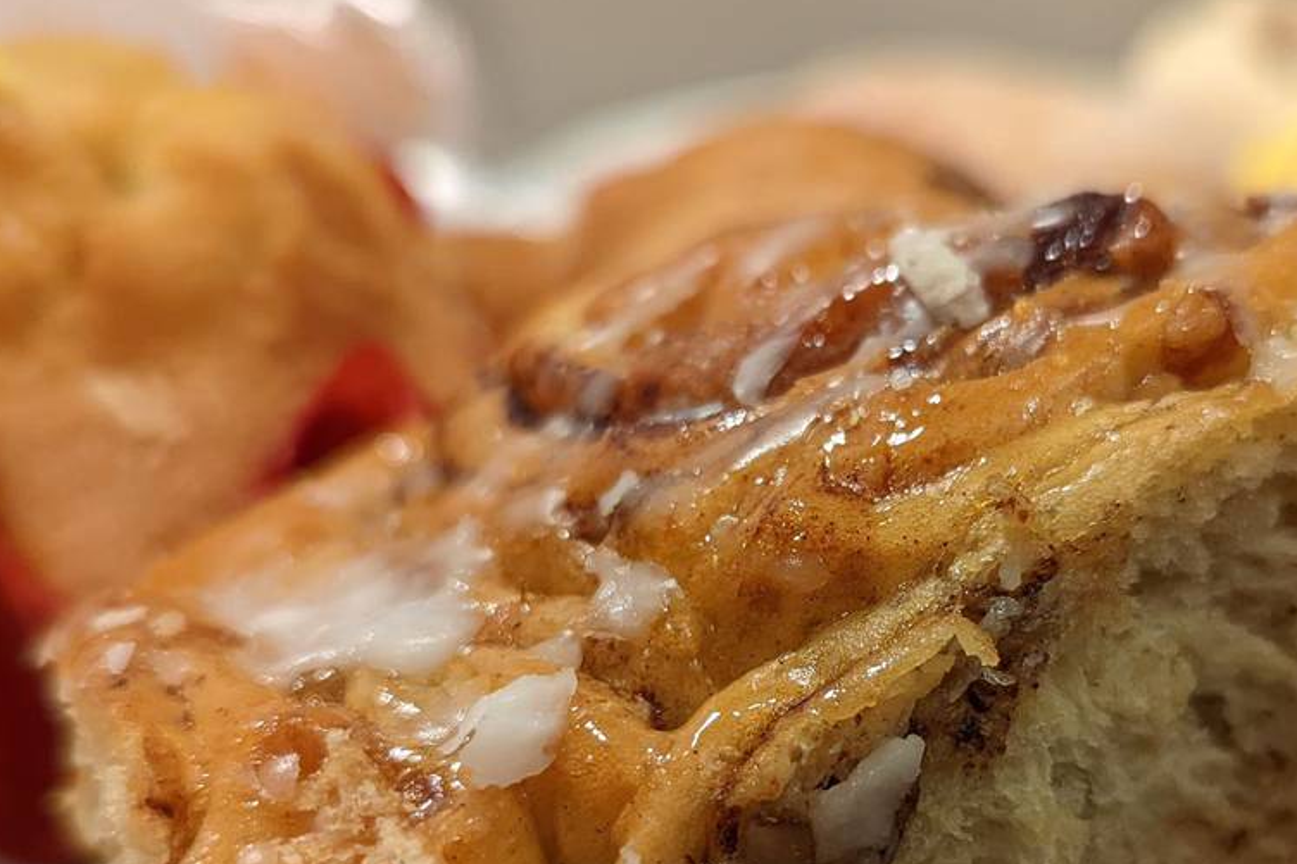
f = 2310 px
Estimate the camera's range to the white icing drizzle at <361, 607>.

About 5.4 inches from the camera.

Estimate the camera's range to the baked pastry at <825, 747>.

About 4.6 inches from the camera.

Estimate the camera's range to the surface at <801, 307>.

About 5.5 inches from the camera.

